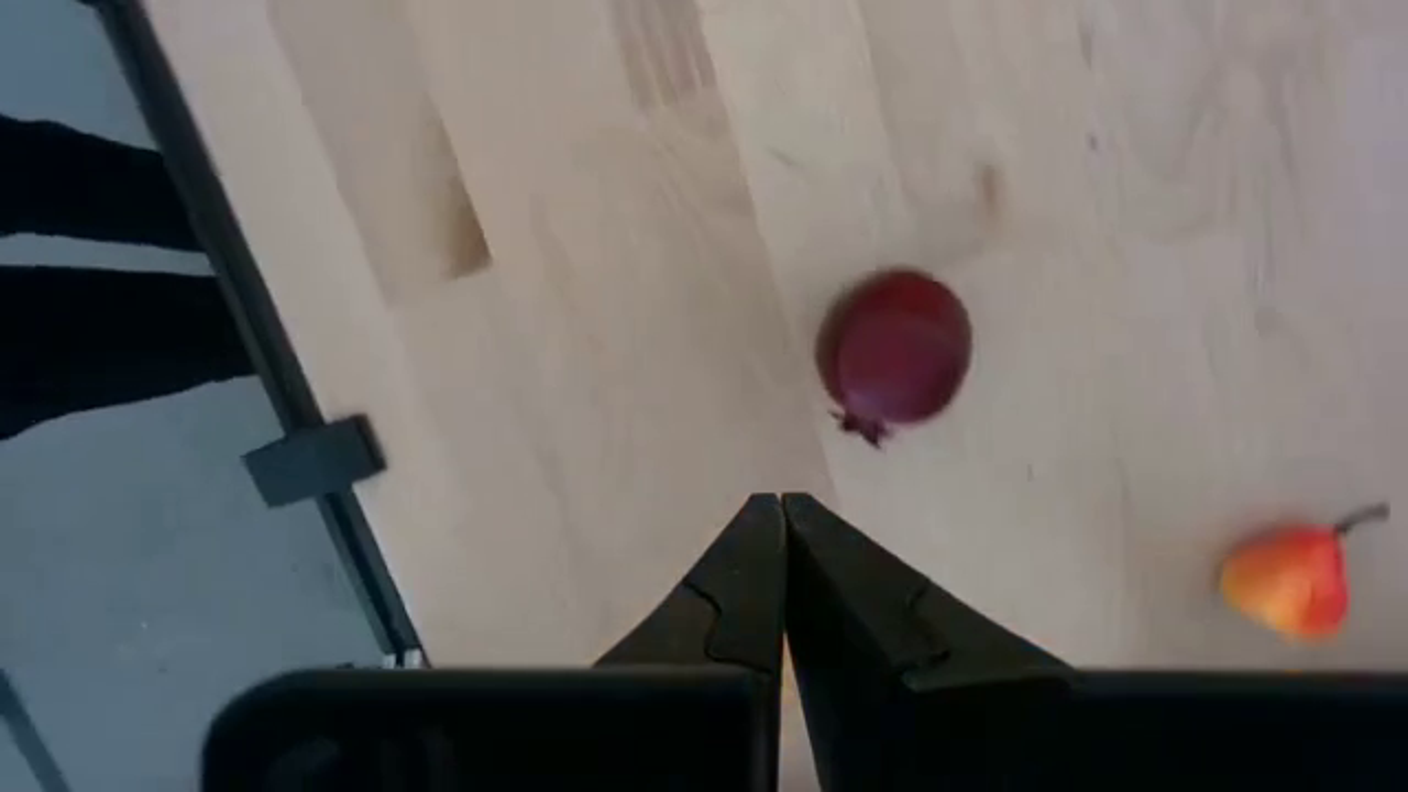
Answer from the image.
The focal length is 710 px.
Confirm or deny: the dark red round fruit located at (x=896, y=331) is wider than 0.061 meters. No.
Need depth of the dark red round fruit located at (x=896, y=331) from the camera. 19.9 centimeters.
